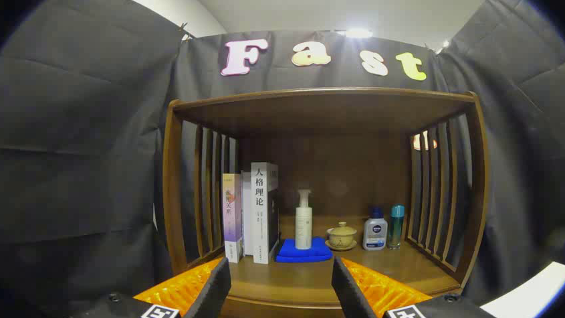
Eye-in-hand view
Give an estimate of the distance between the lidded cup located at column 342, row 236 and the blue cloth located at column 311, row 254. In cm, please. A rough figure will do.
=> 10
Now find how far the surface at column 182, row 33 is from the pump bottle located at column 303, row 219. In cm, please. A rough figure will do.
=> 161
Say the depth of the lidded cup located at column 342, row 236. In cm, please. A rough figure will do.
=> 52
How far away does the blue cloth located at column 311, row 254 sit from the point where this was shot (cm)? A rough figure will do.
=> 47
Between the pump bottle located at column 303, row 219 and the countertop located at column 295, row 279, which is at greater depth?
=> pump bottle
How far away from the viewer does the surface at column 253, row 292 sit (cm)? A rough figure will do.
=> 31
How far would I have to move to get from the surface at column 145, row 108 to the countertop located at column 295, row 279 in a straight line (cm)? A rough figure will do.
=> 108
What distance is the surface at column 145, row 108 from the camera at (cm)? A rough figure will do.
=> 93
